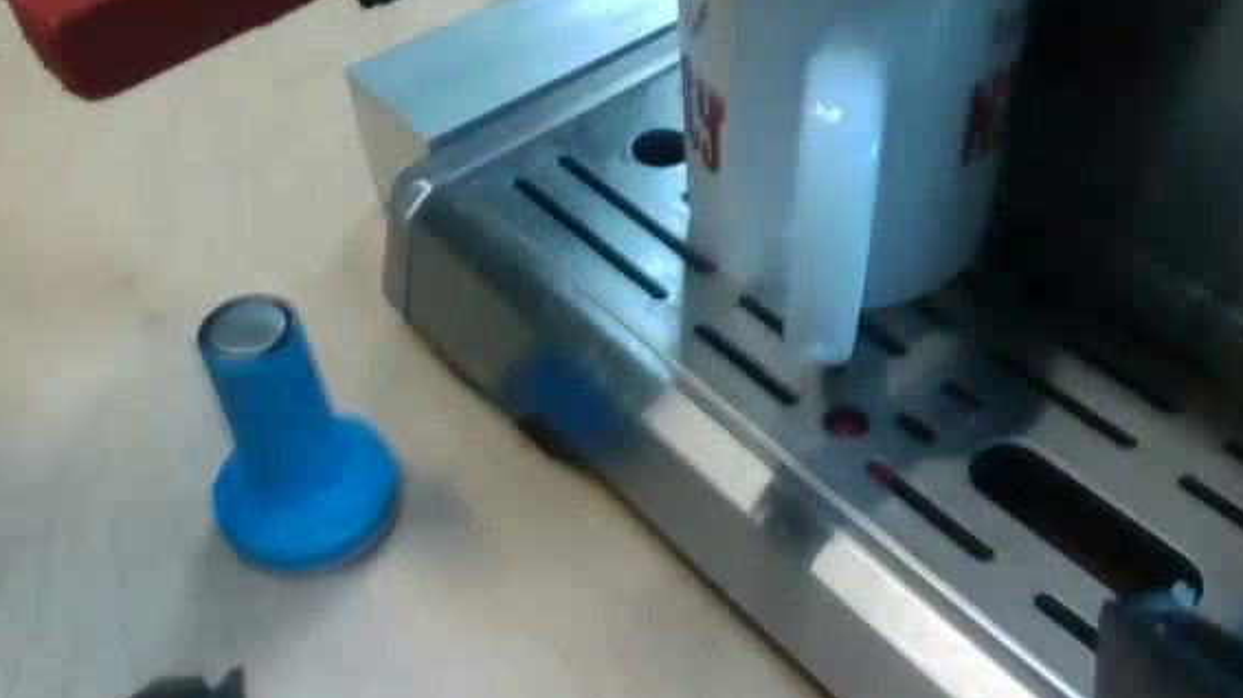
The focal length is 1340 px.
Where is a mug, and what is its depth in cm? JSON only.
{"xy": [850, 16], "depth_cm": 28.9}
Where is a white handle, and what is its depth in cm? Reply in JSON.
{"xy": [846, 73], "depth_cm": 27.8}
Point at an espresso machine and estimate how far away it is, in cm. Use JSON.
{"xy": [1050, 440], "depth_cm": 32.4}
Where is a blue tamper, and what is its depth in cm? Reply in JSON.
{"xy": [308, 477], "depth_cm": 37.5}
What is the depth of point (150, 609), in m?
0.378
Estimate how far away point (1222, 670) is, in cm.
9.1
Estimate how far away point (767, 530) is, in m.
0.315
